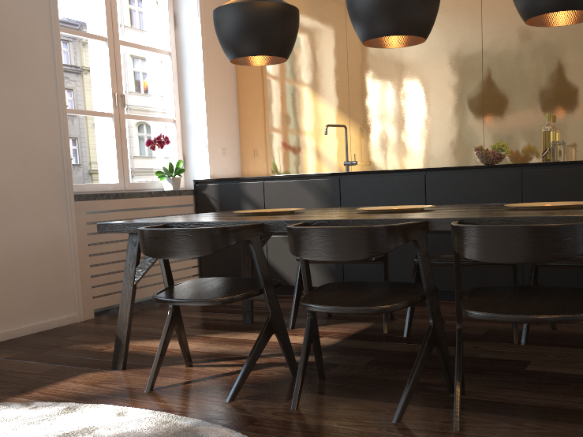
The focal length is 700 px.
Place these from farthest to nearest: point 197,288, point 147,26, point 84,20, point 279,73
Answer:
point 147,26, point 84,20, point 279,73, point 197,288

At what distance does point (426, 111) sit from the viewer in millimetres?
5281

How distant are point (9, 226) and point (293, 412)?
240 centimetres

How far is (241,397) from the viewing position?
106 inches

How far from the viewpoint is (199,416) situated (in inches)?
98.3

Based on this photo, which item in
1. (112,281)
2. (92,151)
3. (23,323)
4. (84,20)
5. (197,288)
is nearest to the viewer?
(197,288)

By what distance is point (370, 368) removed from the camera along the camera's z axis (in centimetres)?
301

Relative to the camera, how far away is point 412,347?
3.35 m

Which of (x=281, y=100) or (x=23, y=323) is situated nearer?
(x=23, y=323)

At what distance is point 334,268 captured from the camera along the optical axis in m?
4.97

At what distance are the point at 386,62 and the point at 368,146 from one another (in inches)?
25.5

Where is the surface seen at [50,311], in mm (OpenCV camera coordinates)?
(-1473, 576, 4338)

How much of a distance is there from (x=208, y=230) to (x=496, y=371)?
133cm

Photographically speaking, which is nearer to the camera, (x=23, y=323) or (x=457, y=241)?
(x=457, y=241)

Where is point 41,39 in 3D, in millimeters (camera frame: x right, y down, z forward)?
(-1493, -1064, 4357)

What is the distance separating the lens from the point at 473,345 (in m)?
3.32

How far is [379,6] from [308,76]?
9.47 ft

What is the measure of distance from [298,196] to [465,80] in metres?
1.48

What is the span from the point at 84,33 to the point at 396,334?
3029mm

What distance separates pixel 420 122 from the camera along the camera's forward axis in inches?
209

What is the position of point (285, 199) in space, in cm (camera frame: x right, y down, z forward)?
(-4, -13, 513)

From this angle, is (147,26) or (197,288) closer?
(197,288)

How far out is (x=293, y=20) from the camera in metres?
3.31
